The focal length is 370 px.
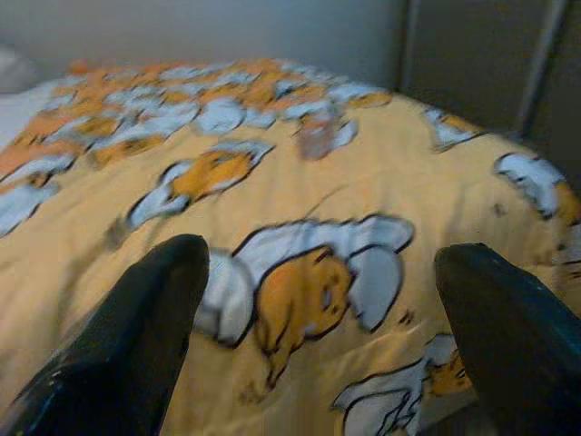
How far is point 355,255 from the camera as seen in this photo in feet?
1.44

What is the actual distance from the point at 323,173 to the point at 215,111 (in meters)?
0.37

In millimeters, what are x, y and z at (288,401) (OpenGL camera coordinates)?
(-7, -207, -418)

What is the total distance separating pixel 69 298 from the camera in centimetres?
34.4

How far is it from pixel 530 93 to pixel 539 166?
820 millimetres

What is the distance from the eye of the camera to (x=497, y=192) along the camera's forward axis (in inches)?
20.52

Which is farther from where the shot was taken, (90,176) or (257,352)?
(90,176)

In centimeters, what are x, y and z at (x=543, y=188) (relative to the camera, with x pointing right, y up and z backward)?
(37.0, 4.5, -54.6)

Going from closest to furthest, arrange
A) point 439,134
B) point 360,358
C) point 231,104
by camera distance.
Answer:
point 360,358 < point 439,134 < point 231,104

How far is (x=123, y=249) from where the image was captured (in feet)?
1.29

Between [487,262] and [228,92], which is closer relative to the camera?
[487,262]

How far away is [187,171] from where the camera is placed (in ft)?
1.75

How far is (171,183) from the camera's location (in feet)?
1.65

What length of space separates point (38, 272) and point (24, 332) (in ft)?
0.23

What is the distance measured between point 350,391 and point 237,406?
0.16m

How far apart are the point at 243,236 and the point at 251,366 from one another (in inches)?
5.56

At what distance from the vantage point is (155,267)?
0.257 ft

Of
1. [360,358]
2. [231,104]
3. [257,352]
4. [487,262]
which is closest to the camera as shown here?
[487,262]

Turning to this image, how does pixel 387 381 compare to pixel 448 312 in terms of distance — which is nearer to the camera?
pixel 448 312

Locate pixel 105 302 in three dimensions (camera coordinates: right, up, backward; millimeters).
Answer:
(-35, -16, -68)

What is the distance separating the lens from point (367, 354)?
469 mm

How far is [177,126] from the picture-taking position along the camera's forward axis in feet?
2.35

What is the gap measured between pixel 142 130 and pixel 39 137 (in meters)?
0.20
